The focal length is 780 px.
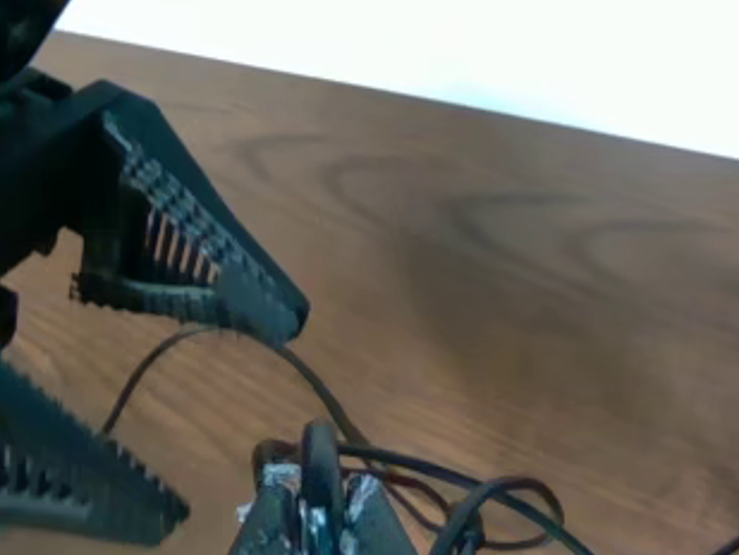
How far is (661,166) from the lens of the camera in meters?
0.578

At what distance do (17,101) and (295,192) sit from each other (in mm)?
437

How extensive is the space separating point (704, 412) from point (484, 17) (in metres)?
0.310

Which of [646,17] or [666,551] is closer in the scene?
[666,551]

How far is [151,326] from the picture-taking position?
57.5 centimetres

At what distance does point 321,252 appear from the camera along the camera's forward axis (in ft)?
1.930

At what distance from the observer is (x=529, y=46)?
577 mm

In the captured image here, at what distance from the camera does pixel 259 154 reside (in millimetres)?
666

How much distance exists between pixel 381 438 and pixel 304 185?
0.776 ft

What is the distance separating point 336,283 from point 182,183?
361 millimetres

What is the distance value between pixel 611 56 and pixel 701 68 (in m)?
0.059

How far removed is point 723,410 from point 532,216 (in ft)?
0.605

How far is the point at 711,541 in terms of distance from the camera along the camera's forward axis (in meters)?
0.421

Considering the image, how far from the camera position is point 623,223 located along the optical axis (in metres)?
0.554

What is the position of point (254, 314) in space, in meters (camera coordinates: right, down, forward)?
(-0.033, 0.010, 0.217)

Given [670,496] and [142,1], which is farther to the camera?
[142,1]

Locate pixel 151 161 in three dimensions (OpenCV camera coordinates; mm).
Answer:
(-59, -31, 206)

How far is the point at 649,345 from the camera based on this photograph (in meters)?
0.495

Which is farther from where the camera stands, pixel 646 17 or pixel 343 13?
pixel 343 13

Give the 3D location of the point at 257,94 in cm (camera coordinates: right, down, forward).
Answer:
(-10.6, -17.0, 71.5)

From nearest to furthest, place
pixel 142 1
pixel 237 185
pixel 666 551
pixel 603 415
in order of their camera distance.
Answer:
1. pixel 666 551
2. pixel 603 415
3. pixel 237 185
4. pixel 142 1

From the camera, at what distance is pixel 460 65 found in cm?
62.3

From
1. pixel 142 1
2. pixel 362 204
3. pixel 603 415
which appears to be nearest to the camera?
pixel 603 415
